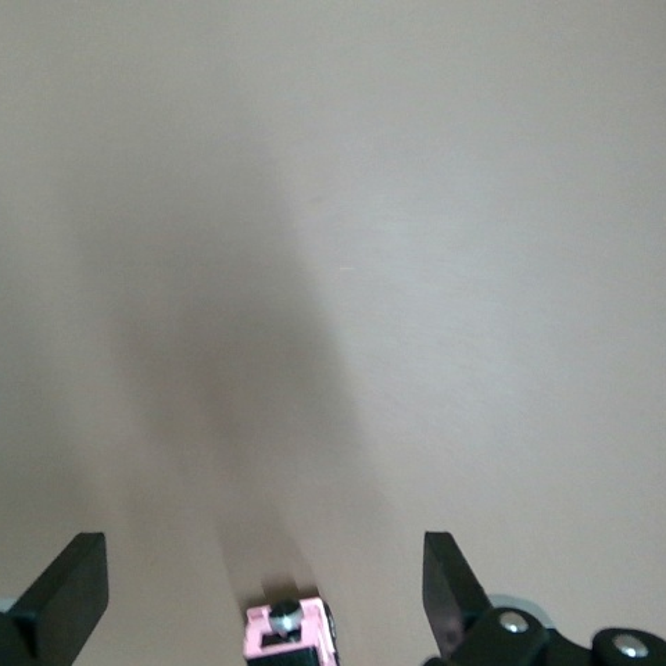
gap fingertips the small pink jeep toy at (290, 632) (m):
0.188
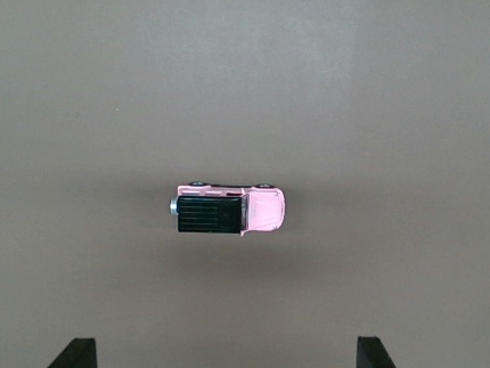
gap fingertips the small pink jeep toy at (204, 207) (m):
0.327
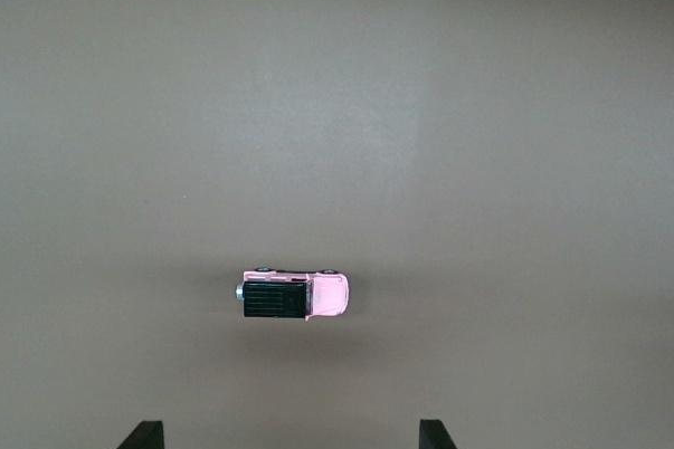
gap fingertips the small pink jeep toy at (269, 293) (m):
0.328
